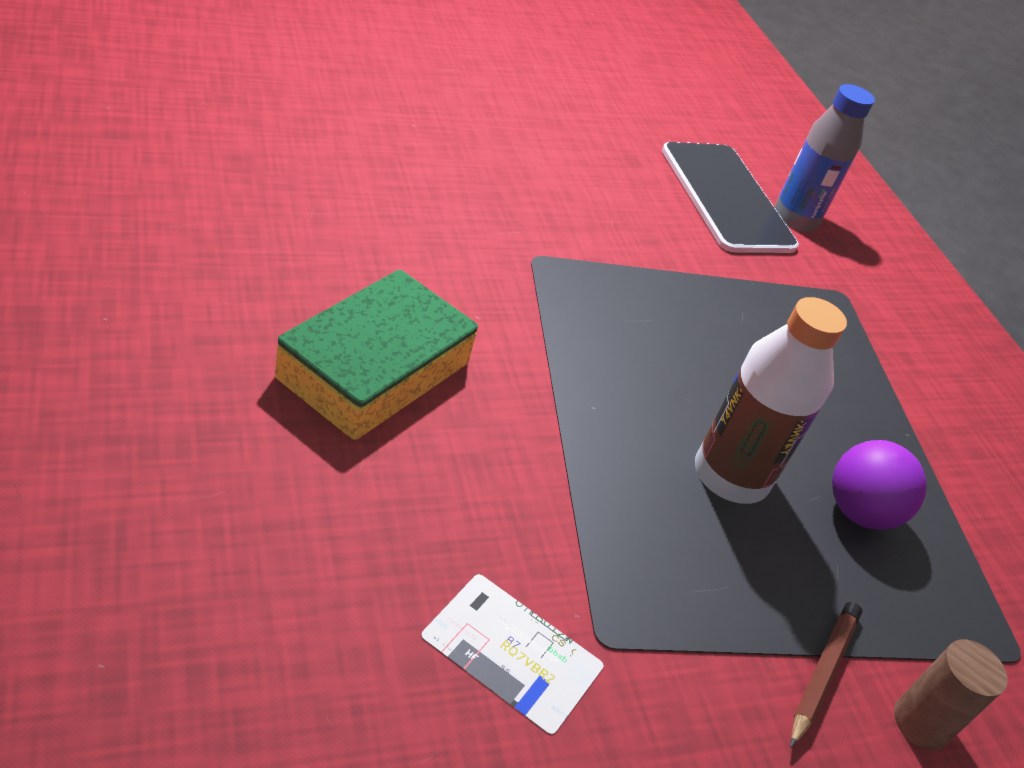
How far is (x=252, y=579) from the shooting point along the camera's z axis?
0.55m

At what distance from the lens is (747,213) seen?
0.91m

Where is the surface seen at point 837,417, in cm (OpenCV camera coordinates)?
(23.3, 2.4, 75.1)

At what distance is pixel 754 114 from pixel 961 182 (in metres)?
1.79

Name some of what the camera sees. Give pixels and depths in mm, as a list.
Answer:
- sponge (374, 352): 644 mm
- pencil (825, 670): 579 mm

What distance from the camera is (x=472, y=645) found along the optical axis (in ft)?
1.82

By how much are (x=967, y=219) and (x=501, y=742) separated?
2313mm

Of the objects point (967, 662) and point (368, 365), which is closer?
point (967, 662)

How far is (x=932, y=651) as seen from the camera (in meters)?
0.62

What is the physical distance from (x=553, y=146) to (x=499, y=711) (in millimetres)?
552

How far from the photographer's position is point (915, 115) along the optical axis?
283.0cm

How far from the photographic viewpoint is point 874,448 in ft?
2.15

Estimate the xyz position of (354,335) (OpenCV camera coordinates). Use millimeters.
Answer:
(-98, -30, 651)

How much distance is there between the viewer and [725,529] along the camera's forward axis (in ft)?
2.13

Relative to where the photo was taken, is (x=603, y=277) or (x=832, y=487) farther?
(x=603, y=277)

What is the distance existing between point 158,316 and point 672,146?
1.652 ft

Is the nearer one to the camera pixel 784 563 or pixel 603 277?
pixel 784 563

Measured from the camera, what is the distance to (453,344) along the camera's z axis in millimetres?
668
